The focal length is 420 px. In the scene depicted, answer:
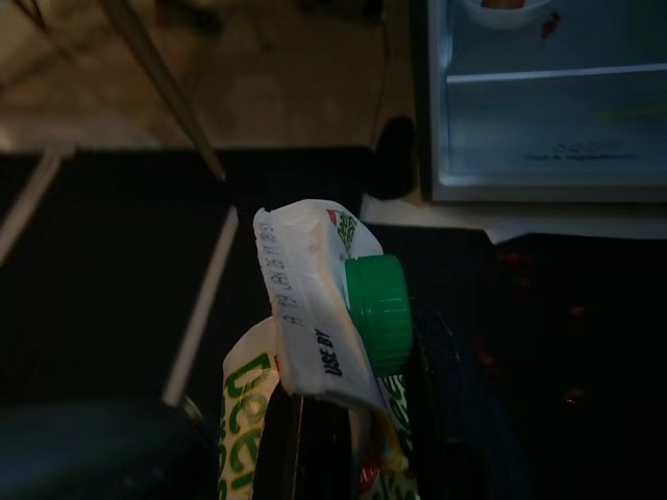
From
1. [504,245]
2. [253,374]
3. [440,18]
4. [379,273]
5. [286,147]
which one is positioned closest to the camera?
[379,273]

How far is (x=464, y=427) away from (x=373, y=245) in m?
0.07

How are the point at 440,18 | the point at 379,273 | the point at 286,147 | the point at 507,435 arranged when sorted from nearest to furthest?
the point at 507,435, the point at 379,273, the point at 440,18, the point at 286,147

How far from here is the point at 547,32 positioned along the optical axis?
606 mm

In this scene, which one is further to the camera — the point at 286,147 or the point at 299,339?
the point at 286,147

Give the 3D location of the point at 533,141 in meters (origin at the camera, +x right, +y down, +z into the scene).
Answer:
(0.329, -0.164, 0.694)

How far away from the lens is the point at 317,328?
7.0 cm

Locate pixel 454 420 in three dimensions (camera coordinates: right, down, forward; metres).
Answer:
(0.019, 0.028, 0.065)

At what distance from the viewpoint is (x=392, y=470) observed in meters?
0.08

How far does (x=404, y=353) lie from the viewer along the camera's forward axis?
80 mm

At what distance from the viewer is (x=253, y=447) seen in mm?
114

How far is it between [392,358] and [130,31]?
86.1 cm

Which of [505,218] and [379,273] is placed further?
[505,218]

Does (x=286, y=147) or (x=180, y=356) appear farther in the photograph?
(x=286, y=147)

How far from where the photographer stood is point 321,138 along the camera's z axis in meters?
0.98

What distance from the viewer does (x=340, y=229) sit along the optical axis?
4.10 inches

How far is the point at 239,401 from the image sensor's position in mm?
123

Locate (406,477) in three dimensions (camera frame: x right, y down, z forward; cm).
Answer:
(1.4, 4.7, 8.2)

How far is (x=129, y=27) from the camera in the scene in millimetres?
746

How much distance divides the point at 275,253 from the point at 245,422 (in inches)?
2.45

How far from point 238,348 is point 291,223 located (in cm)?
5.9

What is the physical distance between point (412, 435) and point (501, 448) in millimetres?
16
